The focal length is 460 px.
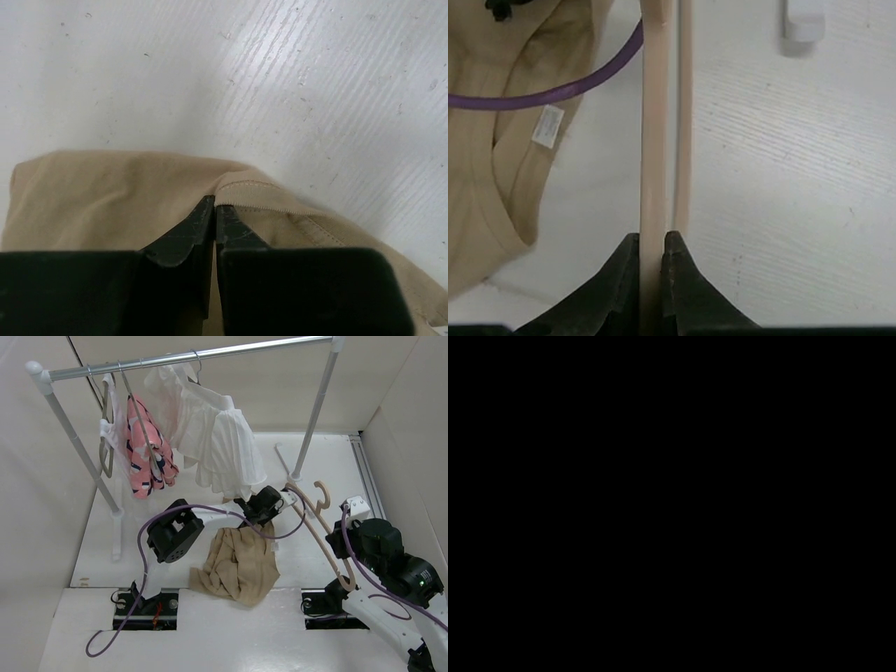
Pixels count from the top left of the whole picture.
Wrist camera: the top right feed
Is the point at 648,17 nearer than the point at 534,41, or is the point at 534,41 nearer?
the point at 648,17

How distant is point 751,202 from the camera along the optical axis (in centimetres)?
37.6

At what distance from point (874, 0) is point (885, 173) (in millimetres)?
148

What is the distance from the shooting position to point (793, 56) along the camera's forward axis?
389mm

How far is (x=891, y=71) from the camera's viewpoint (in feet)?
1.26

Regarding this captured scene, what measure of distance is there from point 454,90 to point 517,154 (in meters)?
0.07

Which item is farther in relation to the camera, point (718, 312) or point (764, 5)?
point (764, 5)

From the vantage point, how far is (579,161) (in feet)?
1.26

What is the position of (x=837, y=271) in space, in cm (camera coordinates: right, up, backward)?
(13.4, -8.4, -36.7)

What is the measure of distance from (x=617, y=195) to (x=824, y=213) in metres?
0.17

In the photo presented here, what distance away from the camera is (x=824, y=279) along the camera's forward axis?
367mm

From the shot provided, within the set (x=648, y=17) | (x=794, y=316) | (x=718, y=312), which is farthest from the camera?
(x=794, y=316)

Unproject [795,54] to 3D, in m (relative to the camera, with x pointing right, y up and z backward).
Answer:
(0.105, 0.095, -0.389)

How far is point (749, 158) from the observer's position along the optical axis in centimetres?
38.0

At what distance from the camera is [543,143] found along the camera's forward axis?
37.2cm

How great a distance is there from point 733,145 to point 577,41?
159 mm

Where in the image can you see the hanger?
[655, 75]

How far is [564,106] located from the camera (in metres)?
0.38
